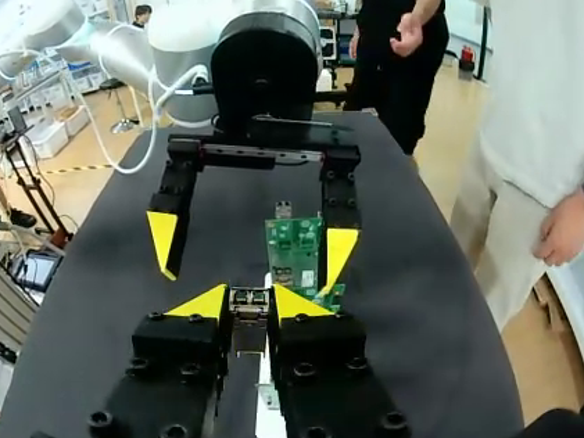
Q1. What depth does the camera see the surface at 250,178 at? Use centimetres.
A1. 57 centimetres

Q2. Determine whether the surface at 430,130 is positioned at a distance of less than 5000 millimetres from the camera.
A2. yes

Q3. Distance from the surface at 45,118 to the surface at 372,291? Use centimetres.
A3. 394 centimetres

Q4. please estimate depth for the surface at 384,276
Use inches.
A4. 15 inches

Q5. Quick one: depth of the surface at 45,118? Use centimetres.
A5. 247 centimetres

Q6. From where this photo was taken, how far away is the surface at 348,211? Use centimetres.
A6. 18 centimetres

